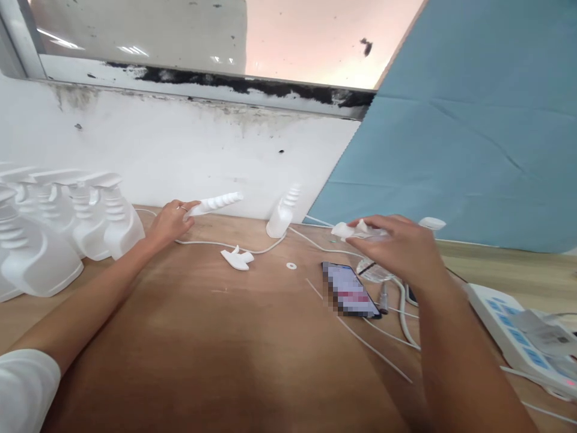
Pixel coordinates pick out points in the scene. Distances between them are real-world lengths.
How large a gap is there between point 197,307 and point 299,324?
18.6 centimetres

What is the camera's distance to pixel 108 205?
261 millimetres

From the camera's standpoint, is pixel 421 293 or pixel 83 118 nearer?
pixel 421 293

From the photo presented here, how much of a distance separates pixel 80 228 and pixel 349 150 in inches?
27.18

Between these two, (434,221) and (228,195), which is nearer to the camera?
(228,195)

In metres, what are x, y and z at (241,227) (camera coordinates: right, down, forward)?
(-0.150, 0.046, 0.604)

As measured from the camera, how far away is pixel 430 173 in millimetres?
656

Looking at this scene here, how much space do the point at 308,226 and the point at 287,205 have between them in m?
0.23

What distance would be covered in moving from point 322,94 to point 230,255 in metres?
0.57

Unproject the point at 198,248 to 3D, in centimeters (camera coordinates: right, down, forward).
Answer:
(-22.8, 11.2, 45.1)

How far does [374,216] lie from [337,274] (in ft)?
0.87

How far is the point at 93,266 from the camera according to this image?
30.8 centimetres

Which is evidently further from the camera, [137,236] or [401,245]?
[137,236]

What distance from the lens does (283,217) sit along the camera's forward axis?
555mm

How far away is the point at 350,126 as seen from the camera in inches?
21.70

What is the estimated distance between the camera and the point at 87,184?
0.21 meters

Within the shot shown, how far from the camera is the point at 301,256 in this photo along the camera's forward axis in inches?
21.71

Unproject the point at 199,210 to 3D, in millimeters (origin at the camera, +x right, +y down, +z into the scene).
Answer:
(-203, -17, 407)

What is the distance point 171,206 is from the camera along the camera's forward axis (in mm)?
347

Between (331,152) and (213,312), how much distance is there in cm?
58.5

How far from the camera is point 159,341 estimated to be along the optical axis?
9.62 inches
